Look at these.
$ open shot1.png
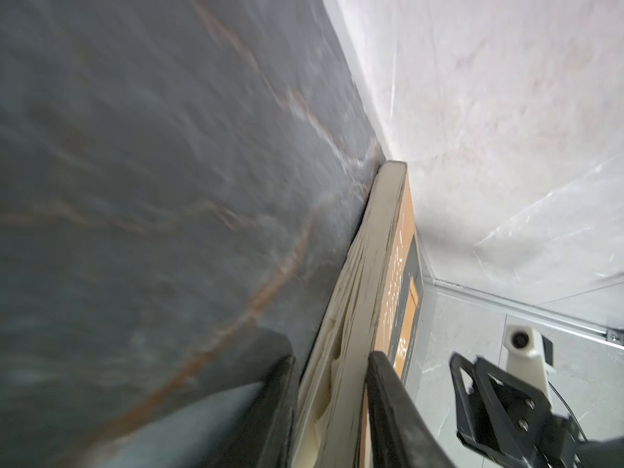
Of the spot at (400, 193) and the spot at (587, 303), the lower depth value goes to the spot at (400, 193).
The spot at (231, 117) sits two inches from the camera.
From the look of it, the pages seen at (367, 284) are four inches from the camera.
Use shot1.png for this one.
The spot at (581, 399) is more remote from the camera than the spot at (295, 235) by twenty inches.
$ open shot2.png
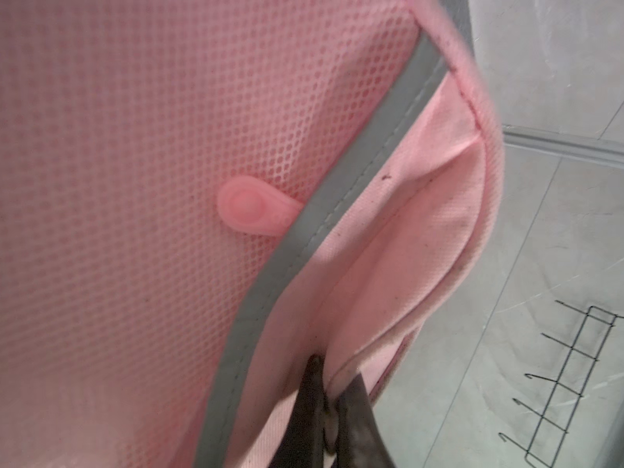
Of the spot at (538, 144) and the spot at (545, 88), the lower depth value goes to the spot at (545, 88).
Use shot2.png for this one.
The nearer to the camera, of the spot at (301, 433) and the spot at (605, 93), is the spot at (301, 433).
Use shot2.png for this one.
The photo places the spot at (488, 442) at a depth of twenty-four inches.
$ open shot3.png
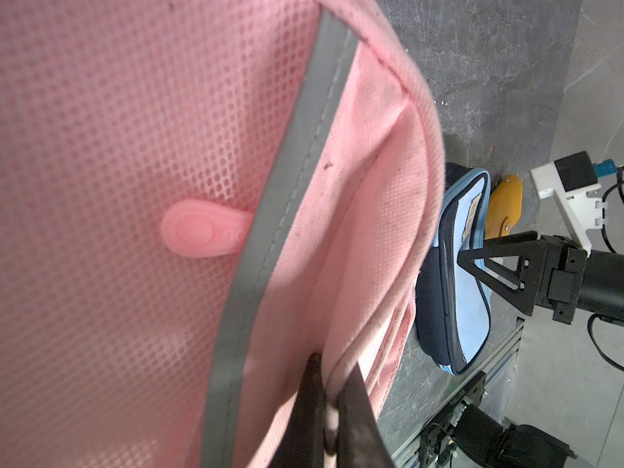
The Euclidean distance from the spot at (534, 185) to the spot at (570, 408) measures twenty-five inches.
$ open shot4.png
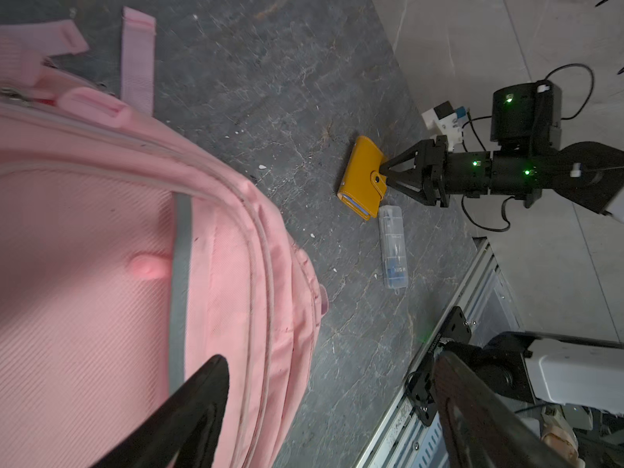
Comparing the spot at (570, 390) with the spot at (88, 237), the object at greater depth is the spot at (570, 390).
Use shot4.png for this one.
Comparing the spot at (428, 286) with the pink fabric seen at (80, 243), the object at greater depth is the spot at (428, 286).
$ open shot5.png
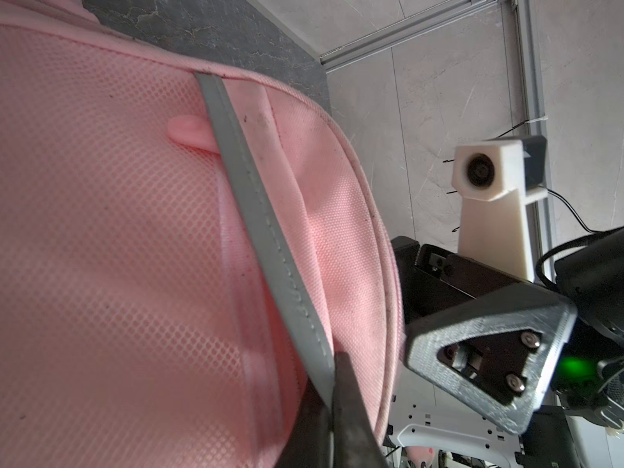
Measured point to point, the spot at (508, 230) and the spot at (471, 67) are twenty-five inches apart.
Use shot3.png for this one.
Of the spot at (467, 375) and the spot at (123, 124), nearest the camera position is the spot at (123, 124).
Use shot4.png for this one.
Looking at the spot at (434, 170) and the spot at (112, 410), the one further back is the spot at (434, 170).
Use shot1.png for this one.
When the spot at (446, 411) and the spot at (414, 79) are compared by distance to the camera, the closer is the spot at (414, 79).
